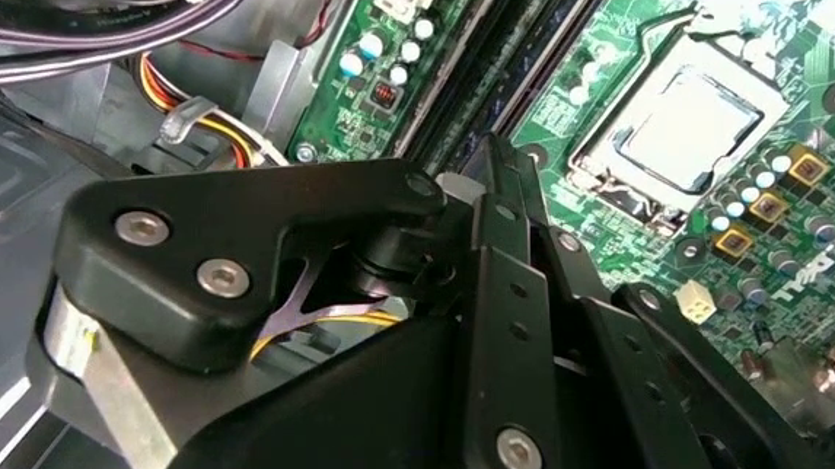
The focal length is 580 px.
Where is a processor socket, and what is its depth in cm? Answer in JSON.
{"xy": [692, 115], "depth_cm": 19.6}
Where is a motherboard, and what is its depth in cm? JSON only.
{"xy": [722, 133], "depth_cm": 19.8}
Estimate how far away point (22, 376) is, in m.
0.114
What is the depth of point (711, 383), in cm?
10.4
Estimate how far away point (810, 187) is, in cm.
21.0
